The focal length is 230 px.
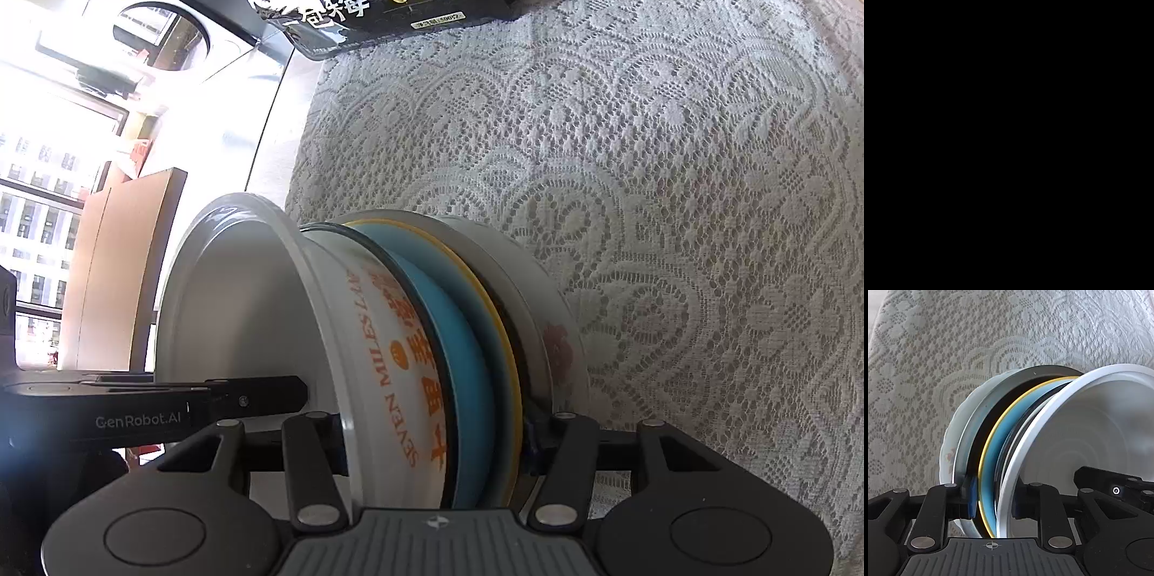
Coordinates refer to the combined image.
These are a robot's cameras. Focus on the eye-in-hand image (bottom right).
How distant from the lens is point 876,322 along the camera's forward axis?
205 millimetres

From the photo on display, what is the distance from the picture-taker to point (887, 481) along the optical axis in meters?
0.203

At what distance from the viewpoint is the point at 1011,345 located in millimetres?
257

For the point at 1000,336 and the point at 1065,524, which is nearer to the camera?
the point at 1065,524

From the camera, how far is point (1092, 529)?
0.072m

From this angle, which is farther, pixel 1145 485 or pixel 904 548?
pixel 1145 485

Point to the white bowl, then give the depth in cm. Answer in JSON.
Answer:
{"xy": [1109, 427], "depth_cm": 15.2}

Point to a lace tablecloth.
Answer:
(990, 322)

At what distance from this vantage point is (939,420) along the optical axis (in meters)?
0.226

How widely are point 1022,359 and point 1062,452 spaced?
14.2cm

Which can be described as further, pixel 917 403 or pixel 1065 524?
pixel 917 403

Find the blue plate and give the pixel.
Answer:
(995, 458)

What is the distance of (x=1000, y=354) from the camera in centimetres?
25.1

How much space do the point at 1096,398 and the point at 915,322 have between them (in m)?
0.197

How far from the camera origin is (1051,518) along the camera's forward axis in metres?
0.075

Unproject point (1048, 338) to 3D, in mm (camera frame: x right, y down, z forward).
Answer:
(49, -118, 275)

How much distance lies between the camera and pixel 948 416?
0.229m

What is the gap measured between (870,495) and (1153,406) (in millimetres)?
252

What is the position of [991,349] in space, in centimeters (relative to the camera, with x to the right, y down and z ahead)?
(-2.1, -9.4, 24.8)

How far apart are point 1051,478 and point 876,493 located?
0.168m
